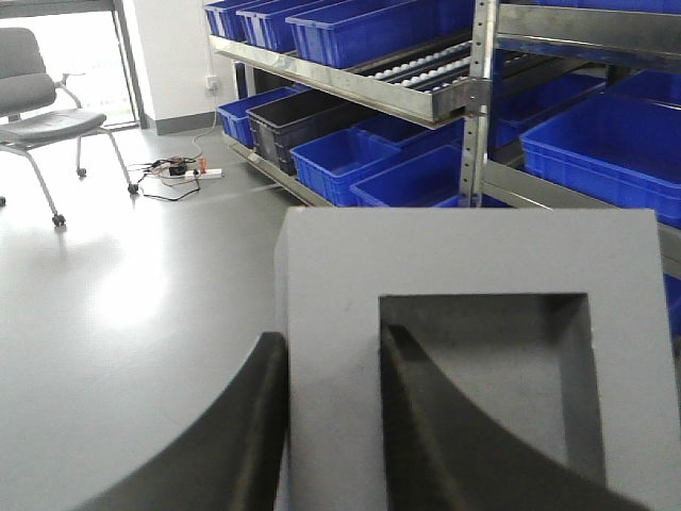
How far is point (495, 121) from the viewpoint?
147.0 centimetres

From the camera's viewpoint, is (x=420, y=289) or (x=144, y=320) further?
(x=144, y=320)

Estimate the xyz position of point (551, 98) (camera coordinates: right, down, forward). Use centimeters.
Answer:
(76.2, -45.7, 180.4)

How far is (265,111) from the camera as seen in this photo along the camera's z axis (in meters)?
2.589

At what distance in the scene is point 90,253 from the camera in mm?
2316

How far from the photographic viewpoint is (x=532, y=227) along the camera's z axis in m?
0.117

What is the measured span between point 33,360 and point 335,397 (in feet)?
6.270

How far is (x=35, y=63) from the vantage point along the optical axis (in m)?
2.860

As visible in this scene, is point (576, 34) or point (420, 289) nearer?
point (420, 289)

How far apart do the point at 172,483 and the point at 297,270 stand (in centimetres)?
5.0

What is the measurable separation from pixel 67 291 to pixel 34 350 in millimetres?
356

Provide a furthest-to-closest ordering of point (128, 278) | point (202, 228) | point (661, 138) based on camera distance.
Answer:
point (202, 228)
point (128, 278)
point (661, 138)

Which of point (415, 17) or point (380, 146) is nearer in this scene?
point (415, 17)

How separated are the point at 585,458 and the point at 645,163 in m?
1.542

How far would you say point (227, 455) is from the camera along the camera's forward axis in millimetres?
76

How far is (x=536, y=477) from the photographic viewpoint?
0.066 metres

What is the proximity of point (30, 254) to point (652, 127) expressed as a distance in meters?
2.396

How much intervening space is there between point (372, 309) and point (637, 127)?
1595 millimetres

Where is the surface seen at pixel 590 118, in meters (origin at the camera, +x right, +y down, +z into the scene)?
(0.713, -0.310, 1.441)

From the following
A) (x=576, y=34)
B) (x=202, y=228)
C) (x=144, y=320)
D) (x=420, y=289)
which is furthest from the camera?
(x=202, y=228)

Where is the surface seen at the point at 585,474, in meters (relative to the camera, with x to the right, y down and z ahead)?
(0.055, 0.052, 0.113)

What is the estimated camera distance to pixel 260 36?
7.528ft

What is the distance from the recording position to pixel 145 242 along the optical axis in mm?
2392
